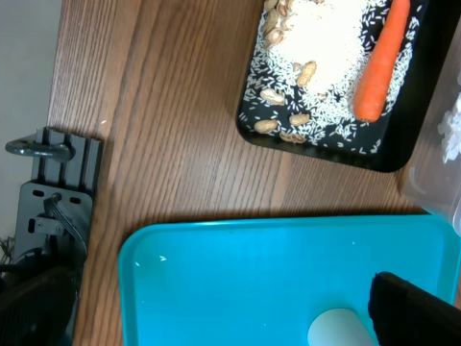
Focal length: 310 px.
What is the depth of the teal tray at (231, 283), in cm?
38.2
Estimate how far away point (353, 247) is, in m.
0.380
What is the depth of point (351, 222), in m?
0.370
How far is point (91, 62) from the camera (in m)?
0.306
